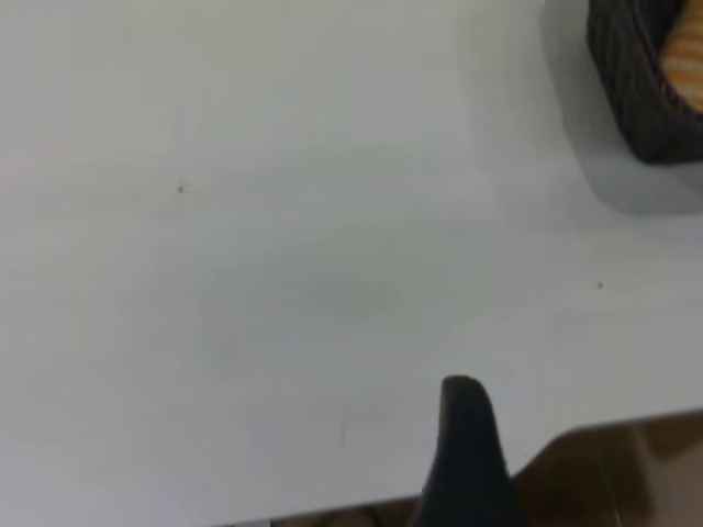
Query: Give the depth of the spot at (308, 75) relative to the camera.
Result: 52.6 cm.
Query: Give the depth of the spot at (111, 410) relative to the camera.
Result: 43.1 cm.
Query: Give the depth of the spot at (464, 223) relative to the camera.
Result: 47.8 cm.
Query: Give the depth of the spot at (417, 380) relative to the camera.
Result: 43.6 cm.
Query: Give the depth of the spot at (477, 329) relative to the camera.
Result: 44.8 cm.
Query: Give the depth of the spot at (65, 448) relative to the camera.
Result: 42.2 cm.
